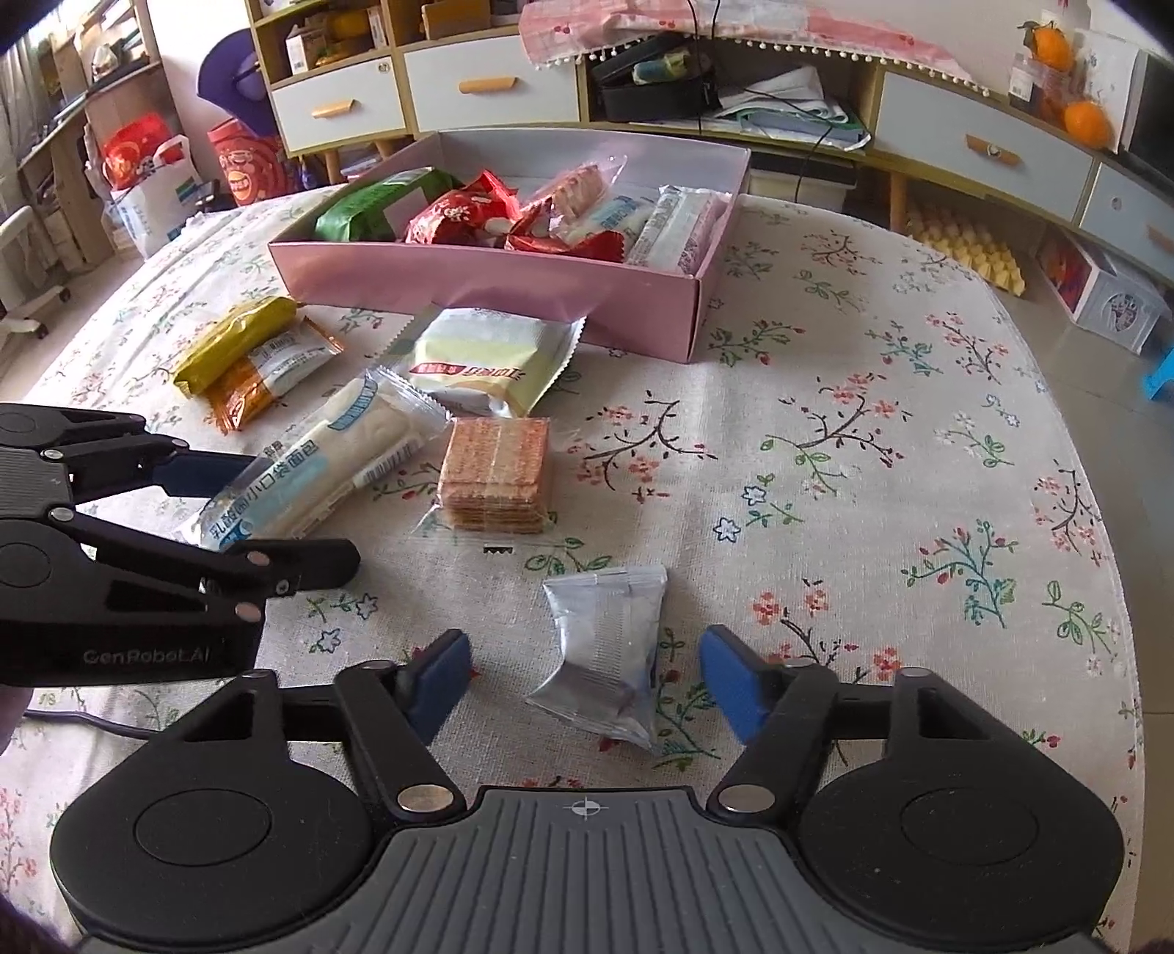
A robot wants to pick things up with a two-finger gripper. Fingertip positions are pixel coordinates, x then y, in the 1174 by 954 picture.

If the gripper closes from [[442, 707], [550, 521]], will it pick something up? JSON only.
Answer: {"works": false, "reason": "finger_hits_object"}

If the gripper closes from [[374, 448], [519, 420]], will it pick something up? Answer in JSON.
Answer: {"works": false, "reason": "slips"}

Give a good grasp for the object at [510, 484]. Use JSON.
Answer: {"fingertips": [[428, 486], [583, 482]]}

